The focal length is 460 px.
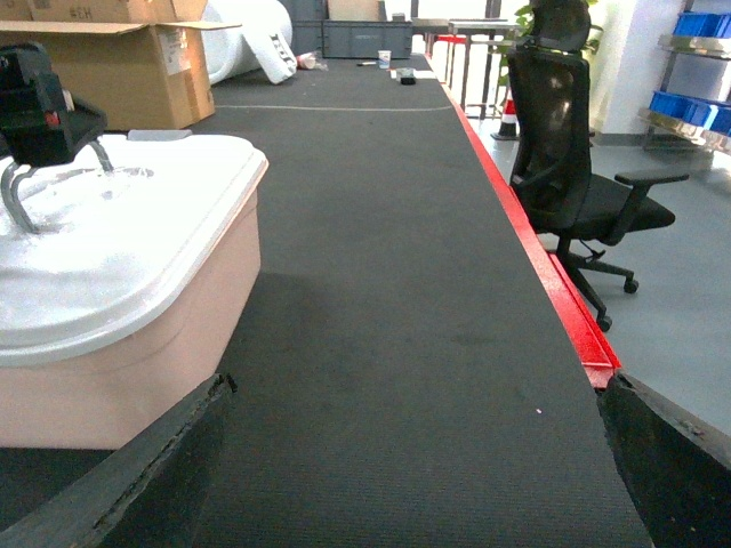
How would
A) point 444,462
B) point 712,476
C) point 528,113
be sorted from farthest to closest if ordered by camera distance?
point 528,113 > point 444,462 > point 712,476

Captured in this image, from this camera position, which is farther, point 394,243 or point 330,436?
point 394,243

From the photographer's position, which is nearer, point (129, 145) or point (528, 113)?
point (129, 145)

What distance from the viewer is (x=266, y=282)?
0.552m

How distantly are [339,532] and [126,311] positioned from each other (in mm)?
195

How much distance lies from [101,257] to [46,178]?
16.5cm

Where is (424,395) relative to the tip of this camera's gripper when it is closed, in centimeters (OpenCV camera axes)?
(3.7, 7.4, 29.4)

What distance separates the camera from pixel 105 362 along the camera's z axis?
0.268m

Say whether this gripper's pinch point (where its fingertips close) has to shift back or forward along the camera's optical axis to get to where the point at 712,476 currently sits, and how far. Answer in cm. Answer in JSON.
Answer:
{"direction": "back", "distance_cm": 3.2}

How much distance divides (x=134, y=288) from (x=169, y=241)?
0.054 metres

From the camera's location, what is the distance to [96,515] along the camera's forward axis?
0.064m

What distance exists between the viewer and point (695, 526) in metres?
0.074

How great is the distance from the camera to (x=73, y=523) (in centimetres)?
6.3

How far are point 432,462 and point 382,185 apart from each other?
605mm

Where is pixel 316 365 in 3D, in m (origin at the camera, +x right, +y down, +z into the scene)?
(-0.050, 0.076, 0.425)

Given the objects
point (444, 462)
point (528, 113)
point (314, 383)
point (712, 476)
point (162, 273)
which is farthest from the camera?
point (528, 113)

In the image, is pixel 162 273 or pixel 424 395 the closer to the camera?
pixel 162 273

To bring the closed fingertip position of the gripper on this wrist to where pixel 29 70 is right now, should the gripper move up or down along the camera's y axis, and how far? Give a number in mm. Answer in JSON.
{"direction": "up", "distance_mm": 142}

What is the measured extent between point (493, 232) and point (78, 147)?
0.537 metres

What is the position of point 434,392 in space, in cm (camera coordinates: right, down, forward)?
(5.6, 9.5, 39.9)

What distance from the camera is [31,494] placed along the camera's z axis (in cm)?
31.5

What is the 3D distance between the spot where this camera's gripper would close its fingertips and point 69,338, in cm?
21.3

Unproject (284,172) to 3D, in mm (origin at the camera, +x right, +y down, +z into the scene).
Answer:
(-172, -224, 915)

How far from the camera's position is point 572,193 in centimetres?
157.2

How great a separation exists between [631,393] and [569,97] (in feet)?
5.069

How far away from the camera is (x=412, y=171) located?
925 millimetres

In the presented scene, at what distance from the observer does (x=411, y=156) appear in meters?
1.008
